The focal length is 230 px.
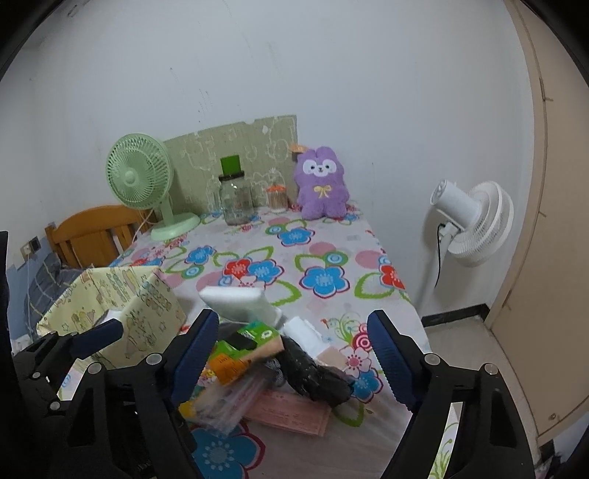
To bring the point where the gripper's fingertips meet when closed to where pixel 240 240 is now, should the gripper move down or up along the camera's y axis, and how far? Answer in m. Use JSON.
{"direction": "up", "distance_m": 0.064}

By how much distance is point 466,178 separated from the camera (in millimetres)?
629

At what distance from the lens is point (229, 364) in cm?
17.6

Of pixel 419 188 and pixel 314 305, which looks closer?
pixel 314 305

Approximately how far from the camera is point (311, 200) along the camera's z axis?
566 mm

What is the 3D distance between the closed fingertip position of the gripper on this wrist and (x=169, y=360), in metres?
0.076

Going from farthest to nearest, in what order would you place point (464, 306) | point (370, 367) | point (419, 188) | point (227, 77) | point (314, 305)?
point (464, 306) → point (419, 188) → point (227, 77) → point (314, 305) → point (370, 367)

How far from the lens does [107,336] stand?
13.0cm

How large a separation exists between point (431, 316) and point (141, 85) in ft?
5.375

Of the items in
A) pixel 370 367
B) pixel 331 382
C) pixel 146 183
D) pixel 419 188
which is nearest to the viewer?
pixel 331 382

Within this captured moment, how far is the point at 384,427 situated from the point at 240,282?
0.308 metres

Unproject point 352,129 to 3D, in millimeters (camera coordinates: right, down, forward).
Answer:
(179, -371, 596)

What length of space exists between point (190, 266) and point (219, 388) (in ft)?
1.045

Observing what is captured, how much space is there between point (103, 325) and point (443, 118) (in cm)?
92.8

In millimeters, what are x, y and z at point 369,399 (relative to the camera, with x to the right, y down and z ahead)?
(77, 148, 184)

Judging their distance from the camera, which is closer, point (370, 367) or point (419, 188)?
point (370, 367)

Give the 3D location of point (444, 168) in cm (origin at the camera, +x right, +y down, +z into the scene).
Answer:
(53.4, -29.6, 62.4)

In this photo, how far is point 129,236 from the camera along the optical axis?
76.1cm

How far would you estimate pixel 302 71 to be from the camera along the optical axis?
0.508 meters

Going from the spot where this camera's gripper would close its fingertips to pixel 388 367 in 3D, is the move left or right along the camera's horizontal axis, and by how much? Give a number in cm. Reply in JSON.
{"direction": "right", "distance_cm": 4.1}

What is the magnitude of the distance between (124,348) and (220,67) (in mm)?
741

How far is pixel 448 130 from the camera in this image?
1.823 feet

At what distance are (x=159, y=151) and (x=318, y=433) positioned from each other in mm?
615

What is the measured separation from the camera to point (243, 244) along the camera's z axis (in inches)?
19.89

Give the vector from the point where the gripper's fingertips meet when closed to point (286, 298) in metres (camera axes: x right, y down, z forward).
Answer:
(-0.011, 0.032, 0.208)

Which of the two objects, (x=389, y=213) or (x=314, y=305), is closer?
(x=314, y=305)

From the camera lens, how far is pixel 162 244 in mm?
571
